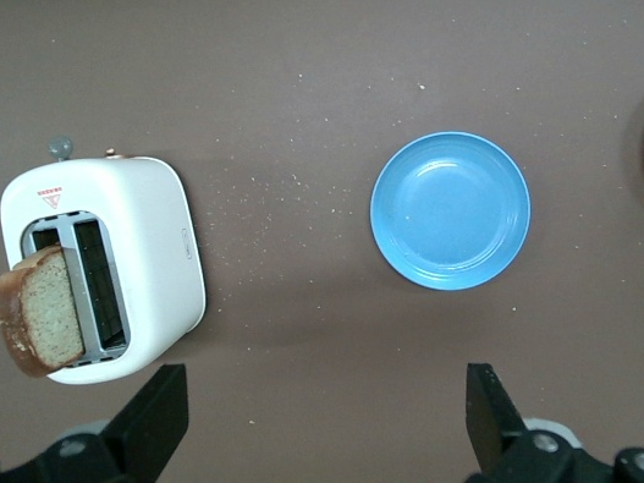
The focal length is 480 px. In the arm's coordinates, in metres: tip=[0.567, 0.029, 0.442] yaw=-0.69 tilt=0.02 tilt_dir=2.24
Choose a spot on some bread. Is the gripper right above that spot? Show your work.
Bread: at (34, 305)
Going straight down, the gripper lands at: (359, 214)
Gap right in the image ≈ -0.278 m
Gap up in the image ≈ -0.048 m
Image right, in the arm's axes = (cos(yaw), sin(yaw)) = (cos(-0.69), sin(-0.69)) = (0.771, -0.637)
Image up, in the arm's axes = (-sin(yaw), cos(yaw)) = (0.637, 0.771)
Move = gap right * image right + gap up * image up = -0.278 * (0.771, -0.637) + (-0.048) * (0.637, 0.771) = (-0.245, 0.140) m
New position = tip + move = (0.567, 0.029) + (-0.245, 0.140) = (0.322, 0.169) m
Distance to move = sqrt((-0.245)^2 + 0.140^2) = 0.282 m
Lined up (within 0.02 m)? 0.282 >= 0.02, so no
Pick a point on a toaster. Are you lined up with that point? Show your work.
Toaster: at (116, 214)
Going straight down, the gripper lands at: (359, 214)
Gap right in the image ≈ -0.230 m
Gap up in the image ≈ 0.024 m
Image right, in the arm's axes = (cos(yaw), sin(yaw)) = (cos(-0.69), sin(-0.69)) = (0.771, -0.637)
Image up, in the arm's axes = (-sin(yaw), cos(yaw)) = (0.637, 0.771)
Move = gap right * image right + gap up * image up = -0.230 * (0.771, -0.637) + 0.024 * (0.637, 0.771) = (-0.162, 0.165) m
New position = tip + move = (0.567, 0.029) + (-0.162, 0.165) = (0.405, 0.194) m
Distance to move = sqrt((-0.162)^2 + 0.165^2) = 0.231 m
Lined up (within 0.02 m)? 0.231 >= 0.02, so no
